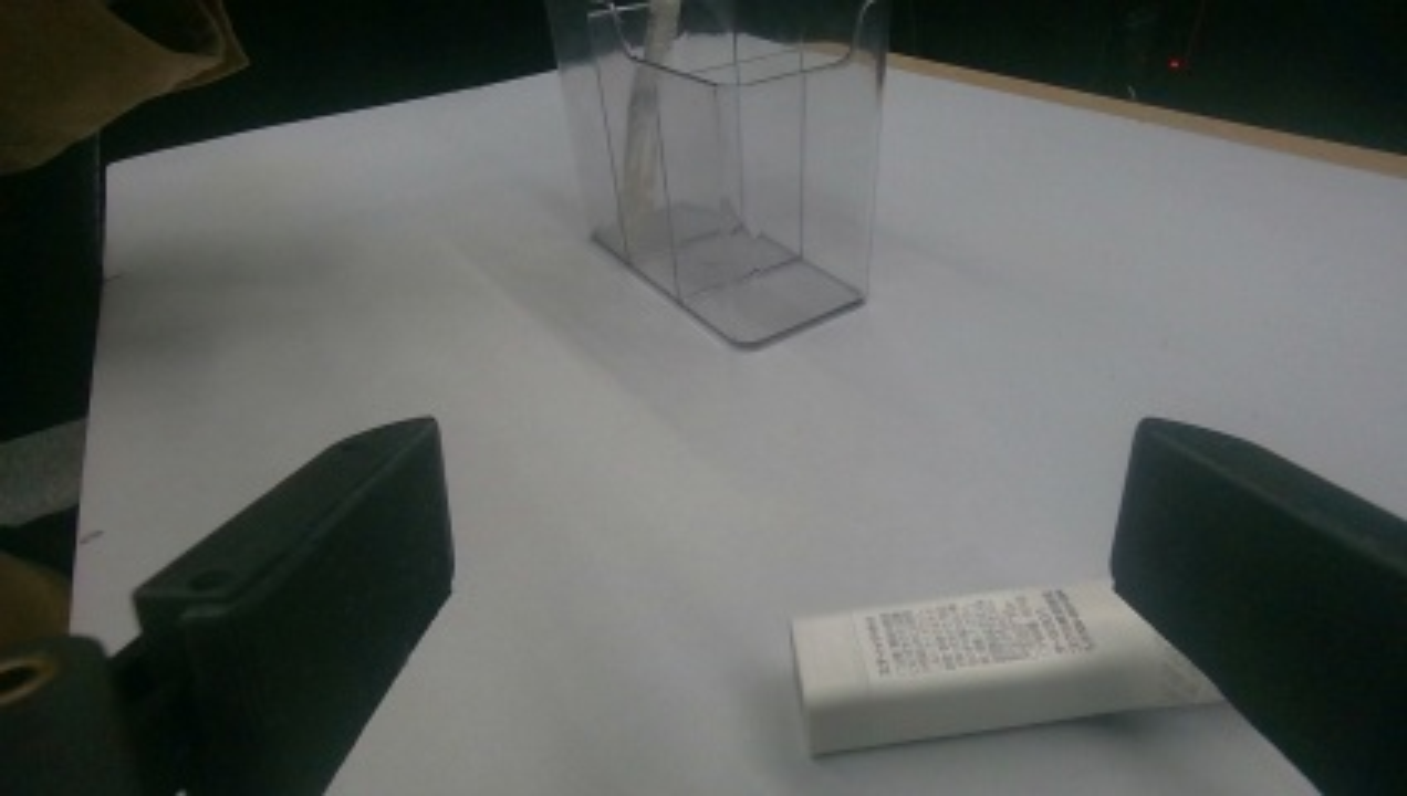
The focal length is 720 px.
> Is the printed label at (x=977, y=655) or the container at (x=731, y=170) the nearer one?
The printed label.
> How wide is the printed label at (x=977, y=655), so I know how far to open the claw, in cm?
~1.2 cm.
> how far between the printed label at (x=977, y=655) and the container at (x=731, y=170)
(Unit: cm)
~14.4 cm.
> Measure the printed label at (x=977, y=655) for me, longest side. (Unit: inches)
~1.5 in.
